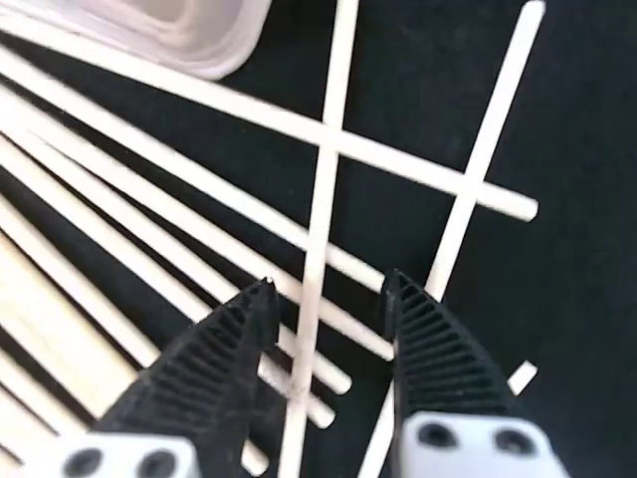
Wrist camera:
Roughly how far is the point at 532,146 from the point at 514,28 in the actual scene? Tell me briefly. Roughly 3.5 cm.
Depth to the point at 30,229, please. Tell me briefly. Roughly 13.1 cm.
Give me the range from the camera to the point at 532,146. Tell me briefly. Its depth is about 14.0 cm.
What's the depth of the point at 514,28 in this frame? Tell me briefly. It's about 13.4 cm away.
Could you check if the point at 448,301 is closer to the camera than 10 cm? Nope
